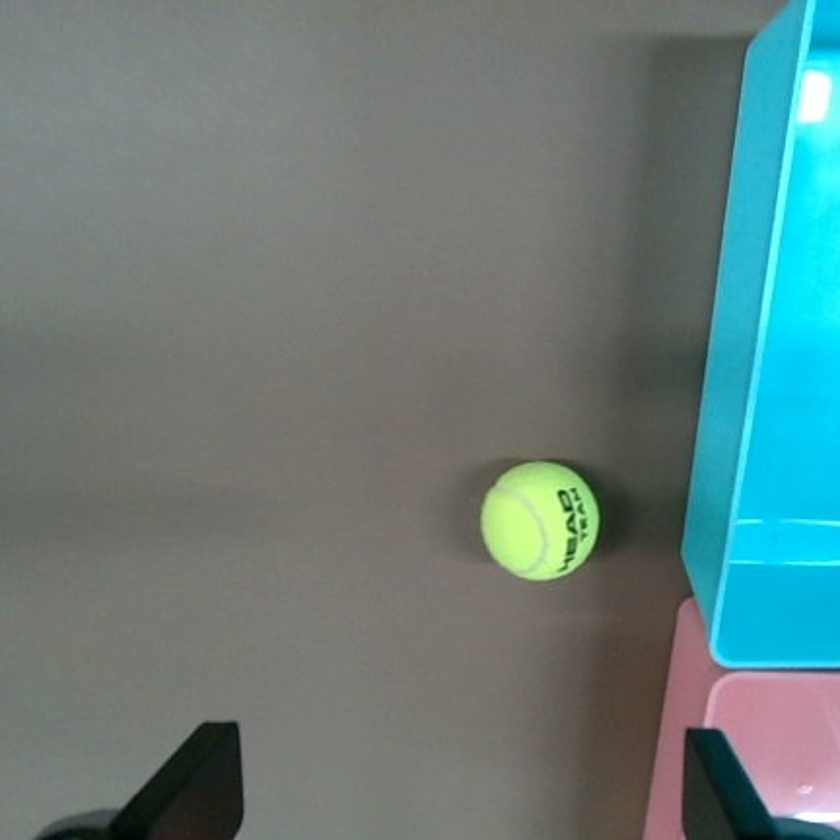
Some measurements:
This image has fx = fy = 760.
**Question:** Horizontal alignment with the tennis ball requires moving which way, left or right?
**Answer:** Right

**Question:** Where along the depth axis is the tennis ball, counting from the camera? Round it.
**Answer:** 40 cm

